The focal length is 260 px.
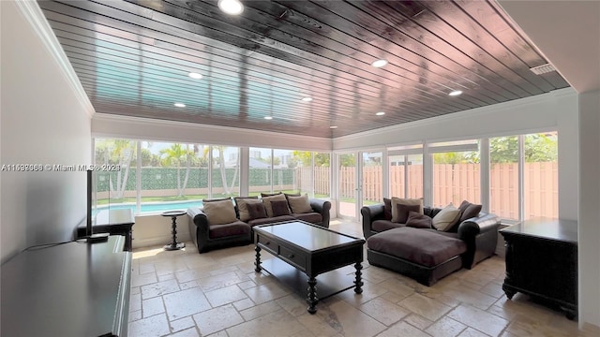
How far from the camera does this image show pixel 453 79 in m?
2.95

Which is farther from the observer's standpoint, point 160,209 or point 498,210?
point 160,209

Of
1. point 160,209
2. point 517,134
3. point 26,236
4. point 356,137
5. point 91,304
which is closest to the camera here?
point 91,304

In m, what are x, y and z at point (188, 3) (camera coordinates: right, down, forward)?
(-0.69, -1.03, 1.60)

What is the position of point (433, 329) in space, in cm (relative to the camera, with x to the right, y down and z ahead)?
(116, 140, 223)

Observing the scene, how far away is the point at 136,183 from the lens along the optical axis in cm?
504

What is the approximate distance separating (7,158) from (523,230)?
4.33 m

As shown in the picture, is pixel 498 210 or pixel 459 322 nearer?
pixel 459 322

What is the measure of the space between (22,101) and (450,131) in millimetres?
5547

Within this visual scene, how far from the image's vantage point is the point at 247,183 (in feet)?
20.3

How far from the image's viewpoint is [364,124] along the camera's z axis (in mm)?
5633

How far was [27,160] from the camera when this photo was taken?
172 cm

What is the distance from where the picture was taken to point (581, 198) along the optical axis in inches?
90.0

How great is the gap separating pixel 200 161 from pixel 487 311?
17.9 feet

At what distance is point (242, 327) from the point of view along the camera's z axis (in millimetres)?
2279

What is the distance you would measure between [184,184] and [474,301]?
17.8ft

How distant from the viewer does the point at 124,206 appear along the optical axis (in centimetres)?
487

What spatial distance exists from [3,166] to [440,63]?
3330 millimetres

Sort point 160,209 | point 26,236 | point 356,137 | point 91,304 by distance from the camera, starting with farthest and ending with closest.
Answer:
1. point 356,137
2. point 160,209
3. point 26,236
4. point 91,304

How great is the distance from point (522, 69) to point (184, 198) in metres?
6.07

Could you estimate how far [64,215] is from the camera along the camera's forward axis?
2.48 metres

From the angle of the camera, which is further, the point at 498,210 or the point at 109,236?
the point at 498,210

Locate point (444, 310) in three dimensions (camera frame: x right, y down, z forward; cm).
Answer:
(143, 140, 254)
